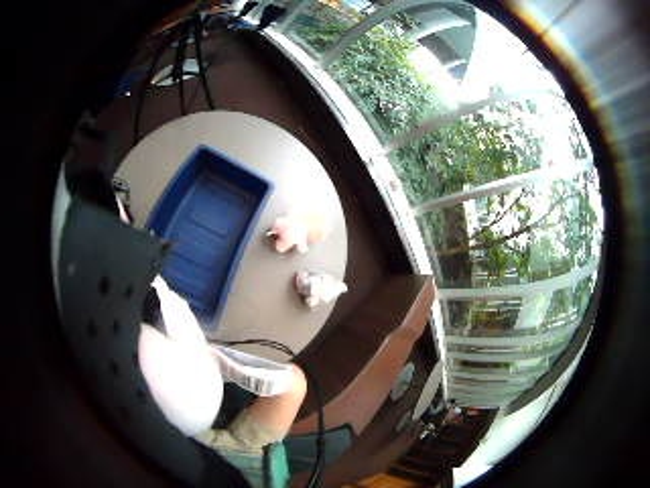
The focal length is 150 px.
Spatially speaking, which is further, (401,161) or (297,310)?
(401,161)

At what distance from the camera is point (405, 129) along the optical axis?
1086mm

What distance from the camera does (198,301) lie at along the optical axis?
0.28 metres

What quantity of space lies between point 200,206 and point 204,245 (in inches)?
4.18

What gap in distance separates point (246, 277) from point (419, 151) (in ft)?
4.99

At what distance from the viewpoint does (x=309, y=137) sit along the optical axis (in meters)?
1.27

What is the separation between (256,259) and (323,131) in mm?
1372

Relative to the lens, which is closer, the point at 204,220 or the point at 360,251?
the point at 204,220

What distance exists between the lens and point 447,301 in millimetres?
1579

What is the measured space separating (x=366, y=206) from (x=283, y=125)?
1.05 meters

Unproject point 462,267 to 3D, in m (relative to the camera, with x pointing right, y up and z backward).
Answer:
(1.440, -0.352, -1.317)

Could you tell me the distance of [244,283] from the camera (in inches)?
14.81

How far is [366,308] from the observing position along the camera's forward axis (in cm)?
108.8

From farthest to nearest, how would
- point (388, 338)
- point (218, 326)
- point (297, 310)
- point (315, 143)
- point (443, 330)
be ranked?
point (443, 330) → point (315, 143) → point (388, 338) → point (297, 310) → point (218, 326)

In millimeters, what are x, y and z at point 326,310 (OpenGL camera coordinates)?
(-14, -265, -510)

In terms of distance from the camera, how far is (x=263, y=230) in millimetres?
434

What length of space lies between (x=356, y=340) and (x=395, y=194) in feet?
4.02

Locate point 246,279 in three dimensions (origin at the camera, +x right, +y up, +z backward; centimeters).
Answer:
(-22.9, -12.3, -38.2)

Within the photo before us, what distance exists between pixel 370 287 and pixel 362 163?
1056mm

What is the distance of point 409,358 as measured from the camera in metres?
1.52

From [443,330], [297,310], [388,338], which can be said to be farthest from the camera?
[443,330]

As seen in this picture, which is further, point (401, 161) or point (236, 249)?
point (401, 161)

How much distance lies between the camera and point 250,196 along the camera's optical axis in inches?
16.47
